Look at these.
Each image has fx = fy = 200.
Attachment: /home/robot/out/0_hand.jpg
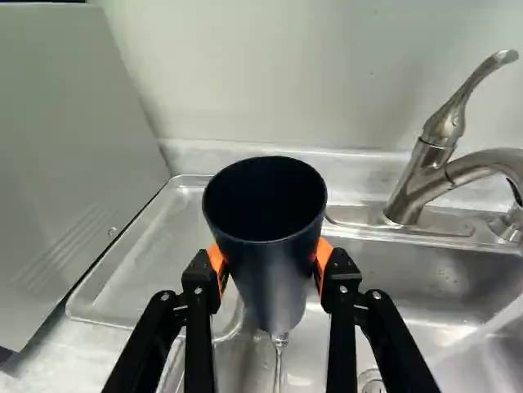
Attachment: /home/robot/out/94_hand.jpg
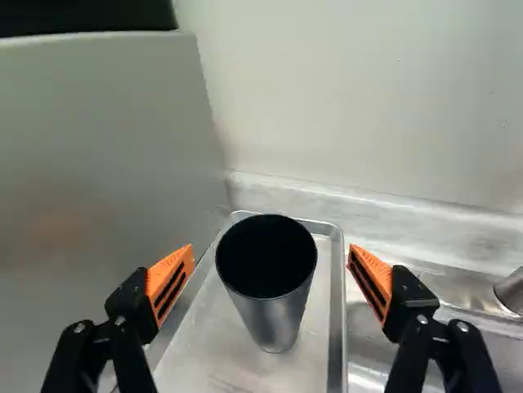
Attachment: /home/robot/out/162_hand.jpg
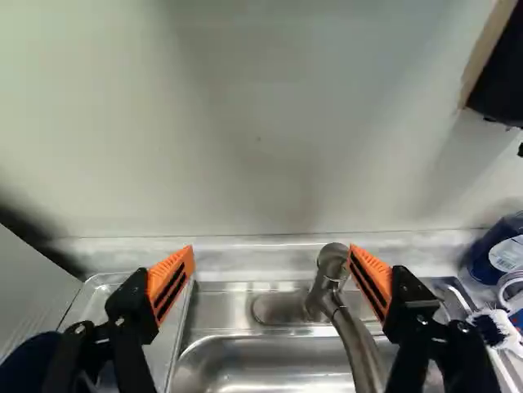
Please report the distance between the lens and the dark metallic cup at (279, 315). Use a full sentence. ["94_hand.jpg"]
The estimated depth of the dark metallic cup at (279, 315) from the camera is 6.5 inches.
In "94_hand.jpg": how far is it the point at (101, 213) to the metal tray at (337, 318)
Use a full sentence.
The actual distance between the point at (101, 213) and the metal tray at (337, 318) is close to 12.1 inches.
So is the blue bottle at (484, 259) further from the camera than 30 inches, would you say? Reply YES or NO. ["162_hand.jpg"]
NO
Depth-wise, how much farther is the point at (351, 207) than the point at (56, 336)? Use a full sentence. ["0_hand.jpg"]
The range offset of the point at (351, 207) beyond the point at (56, 336) is 5.9 inches.
